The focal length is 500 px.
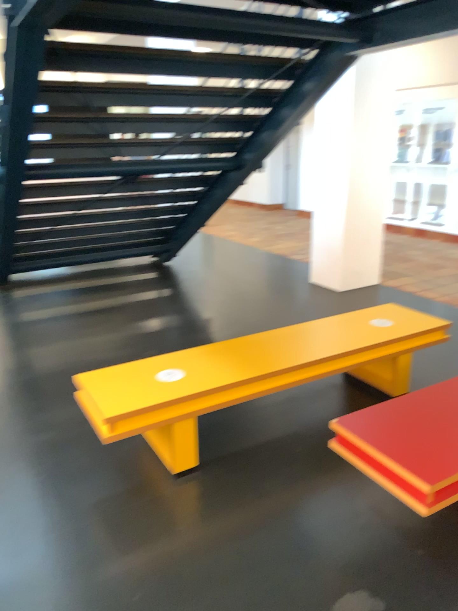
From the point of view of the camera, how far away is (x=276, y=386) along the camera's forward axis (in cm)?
259

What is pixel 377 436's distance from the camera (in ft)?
6.59

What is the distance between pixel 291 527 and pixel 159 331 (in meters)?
2.51

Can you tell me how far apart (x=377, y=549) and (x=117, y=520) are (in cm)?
110

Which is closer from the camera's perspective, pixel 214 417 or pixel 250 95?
pixel 214 417

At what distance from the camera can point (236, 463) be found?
8.52 feet

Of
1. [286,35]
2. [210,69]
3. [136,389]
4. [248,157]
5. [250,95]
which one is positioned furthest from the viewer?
[248,157]

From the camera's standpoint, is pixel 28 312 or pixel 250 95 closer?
pixel 250 95

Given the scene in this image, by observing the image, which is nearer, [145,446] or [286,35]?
[145,446]

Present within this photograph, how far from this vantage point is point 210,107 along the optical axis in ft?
12.8

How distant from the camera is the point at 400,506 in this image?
89.2 inches

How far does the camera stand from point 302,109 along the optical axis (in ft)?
12.6

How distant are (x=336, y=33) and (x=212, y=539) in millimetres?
2849

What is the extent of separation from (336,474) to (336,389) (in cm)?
92

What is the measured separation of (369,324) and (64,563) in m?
2.20

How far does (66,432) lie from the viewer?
113 inches

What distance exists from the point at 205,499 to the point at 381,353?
135 cm

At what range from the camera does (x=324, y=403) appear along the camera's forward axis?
315cm

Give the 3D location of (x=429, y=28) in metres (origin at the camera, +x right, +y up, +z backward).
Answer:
(1.14, 1.53, -2.86)

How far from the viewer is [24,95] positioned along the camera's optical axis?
115 inches

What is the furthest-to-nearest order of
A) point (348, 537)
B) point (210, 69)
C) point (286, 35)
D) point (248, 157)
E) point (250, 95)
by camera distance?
1. point (248, 157)
2. point (250, 95)
3. point (210, 69)
4. point (286, 35)
5. point (348, 537)

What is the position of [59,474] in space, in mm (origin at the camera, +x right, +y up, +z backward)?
(-835, -874, -2504)

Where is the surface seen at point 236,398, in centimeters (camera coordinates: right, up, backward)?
(4, -50, -251)
